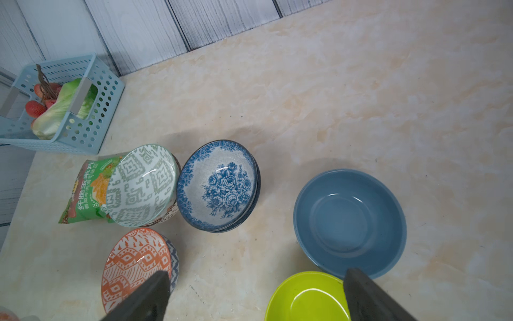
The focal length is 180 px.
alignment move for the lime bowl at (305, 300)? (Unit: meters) Right by 0.061m / down by 0.143m.
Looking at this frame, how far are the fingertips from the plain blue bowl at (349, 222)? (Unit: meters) Around 0.185m.
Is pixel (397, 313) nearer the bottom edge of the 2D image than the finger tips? Yes.
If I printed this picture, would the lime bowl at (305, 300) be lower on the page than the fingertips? Yes.
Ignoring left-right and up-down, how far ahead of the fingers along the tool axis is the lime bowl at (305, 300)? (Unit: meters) Around 0.065m.
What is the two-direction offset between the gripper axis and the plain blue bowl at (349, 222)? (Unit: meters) Right by 0.122m / down by 0.075m.
